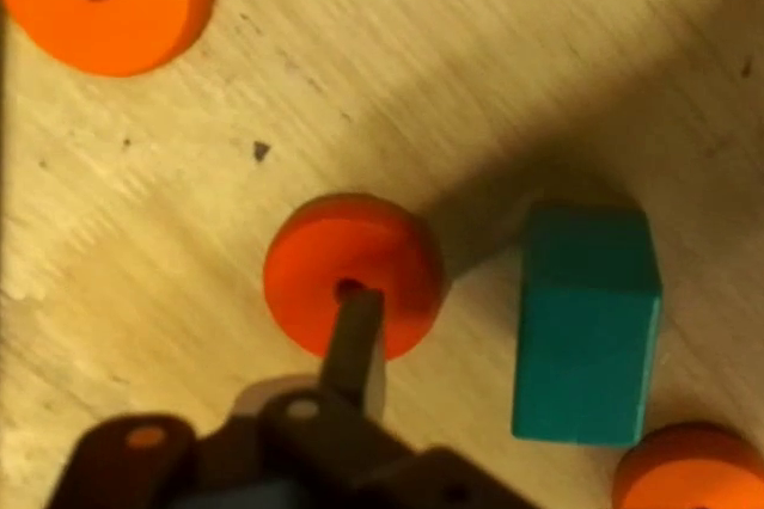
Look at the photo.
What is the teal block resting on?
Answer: The teal block is resting on a light wooden surface.
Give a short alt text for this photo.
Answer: Robot gripper over colourful toy pieces
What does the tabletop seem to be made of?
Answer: Light-coloured wood
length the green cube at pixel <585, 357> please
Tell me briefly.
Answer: About 45 mm.
